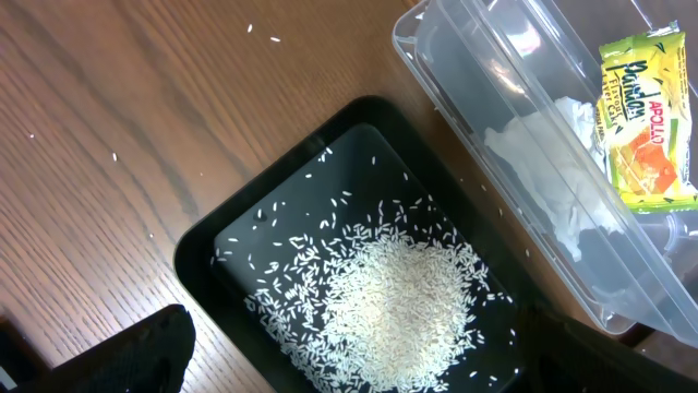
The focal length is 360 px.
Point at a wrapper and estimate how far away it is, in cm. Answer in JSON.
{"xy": [649, 121], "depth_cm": 25.5}
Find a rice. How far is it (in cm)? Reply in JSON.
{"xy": [398, 300], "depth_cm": 27.8}
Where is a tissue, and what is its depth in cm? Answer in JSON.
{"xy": [556, 186], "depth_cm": 24.3}
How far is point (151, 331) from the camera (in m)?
0.077
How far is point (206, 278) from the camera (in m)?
0.259
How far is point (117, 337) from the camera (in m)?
0.071
